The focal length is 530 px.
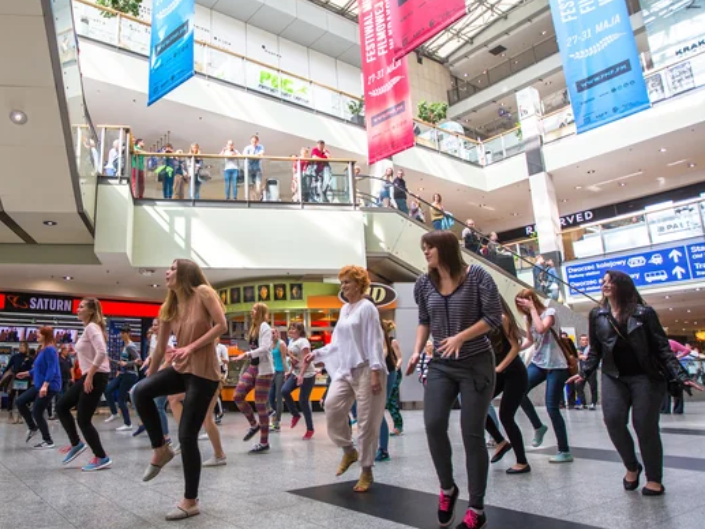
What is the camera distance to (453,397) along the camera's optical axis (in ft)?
9.49

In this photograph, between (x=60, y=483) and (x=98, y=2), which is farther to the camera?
(x=98, y=2)

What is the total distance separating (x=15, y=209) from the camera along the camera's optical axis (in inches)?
364

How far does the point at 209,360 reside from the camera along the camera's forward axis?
3.26 m

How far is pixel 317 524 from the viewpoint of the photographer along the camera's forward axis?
2.85m

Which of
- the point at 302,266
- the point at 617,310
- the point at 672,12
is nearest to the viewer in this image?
the point at 617,310

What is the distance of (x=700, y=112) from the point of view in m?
16.7

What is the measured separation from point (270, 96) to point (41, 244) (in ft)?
27.5

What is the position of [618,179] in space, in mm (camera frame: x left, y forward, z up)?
(-10671, 21541, 3423)

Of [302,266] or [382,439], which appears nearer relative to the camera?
[382,439]

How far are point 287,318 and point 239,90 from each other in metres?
7.30

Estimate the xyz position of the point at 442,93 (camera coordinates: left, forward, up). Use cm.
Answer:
(-500, 2963, 952)

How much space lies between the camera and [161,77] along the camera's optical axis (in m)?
9.44

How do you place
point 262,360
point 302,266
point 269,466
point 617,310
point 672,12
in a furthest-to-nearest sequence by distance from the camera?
point 672,12
point 302,266
point 262,360
point 269,466
point 617,310

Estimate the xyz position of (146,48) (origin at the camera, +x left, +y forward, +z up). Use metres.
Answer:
(5.67, 14.50, 5.95)

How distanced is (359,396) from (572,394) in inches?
424

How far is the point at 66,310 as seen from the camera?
16.5 meters

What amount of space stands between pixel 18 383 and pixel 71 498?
10.5 meters

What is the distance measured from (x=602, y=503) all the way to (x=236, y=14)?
911 inches

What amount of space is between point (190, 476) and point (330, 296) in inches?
448

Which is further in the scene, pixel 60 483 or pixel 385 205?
pixel 385 205

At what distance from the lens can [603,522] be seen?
109 inches

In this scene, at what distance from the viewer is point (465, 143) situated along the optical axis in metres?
22.3
